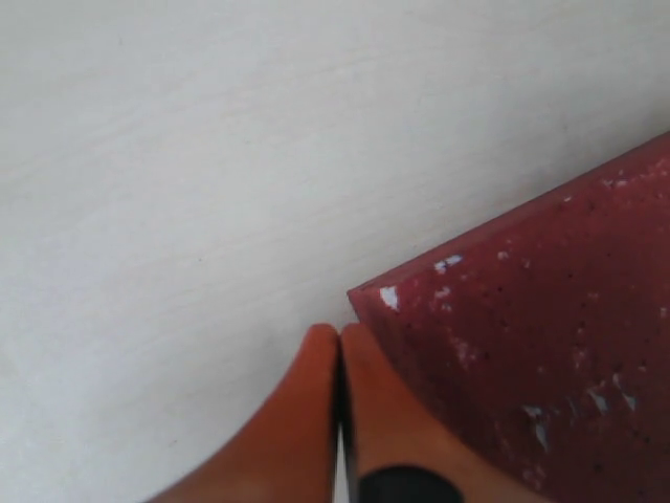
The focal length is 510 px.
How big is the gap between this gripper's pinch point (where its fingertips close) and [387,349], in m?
0.013

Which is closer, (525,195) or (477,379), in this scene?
(477,379)

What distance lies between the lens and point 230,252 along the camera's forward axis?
0.167m

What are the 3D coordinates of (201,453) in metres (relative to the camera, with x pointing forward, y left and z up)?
(0.156, 0.039, -0.067)

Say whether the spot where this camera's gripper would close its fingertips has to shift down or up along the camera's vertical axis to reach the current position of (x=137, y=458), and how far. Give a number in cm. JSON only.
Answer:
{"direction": "down", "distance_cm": 3.6}

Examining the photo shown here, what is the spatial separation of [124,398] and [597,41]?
20.7cm

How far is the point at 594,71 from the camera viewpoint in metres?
0.196

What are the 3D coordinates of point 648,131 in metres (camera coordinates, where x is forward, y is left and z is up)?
(0.196, -0.119, 0.036)

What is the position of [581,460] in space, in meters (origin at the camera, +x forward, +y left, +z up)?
(0.115, -0.055, -0.051)

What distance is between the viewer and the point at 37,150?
16.3 cm

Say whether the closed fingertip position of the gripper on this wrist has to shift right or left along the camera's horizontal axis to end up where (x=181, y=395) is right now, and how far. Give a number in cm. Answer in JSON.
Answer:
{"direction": "left", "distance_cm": 4.8}

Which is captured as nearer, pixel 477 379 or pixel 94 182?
pixel 477 379

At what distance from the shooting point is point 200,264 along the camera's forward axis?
16.5cm

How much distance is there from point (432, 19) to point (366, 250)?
8.9 cm

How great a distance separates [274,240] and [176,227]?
0.104 ft

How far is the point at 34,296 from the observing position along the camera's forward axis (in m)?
0.156

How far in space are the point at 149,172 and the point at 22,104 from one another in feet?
0.145

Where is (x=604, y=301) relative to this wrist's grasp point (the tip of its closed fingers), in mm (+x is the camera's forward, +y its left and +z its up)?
(1, -61, 15)

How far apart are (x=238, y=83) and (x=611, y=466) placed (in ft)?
0.498

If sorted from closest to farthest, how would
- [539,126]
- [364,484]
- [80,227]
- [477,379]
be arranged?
1. [364,484]
2. [477,379]
3. [80,227]
4. [539,126]

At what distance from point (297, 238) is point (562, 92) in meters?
0.112

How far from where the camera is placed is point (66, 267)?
0.522ft

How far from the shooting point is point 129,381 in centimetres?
15.6

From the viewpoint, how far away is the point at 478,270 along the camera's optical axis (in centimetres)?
11.6

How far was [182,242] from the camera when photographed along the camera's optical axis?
165 mm

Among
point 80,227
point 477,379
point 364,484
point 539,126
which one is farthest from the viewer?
point 539,126

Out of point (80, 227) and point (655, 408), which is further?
point (80, 227)
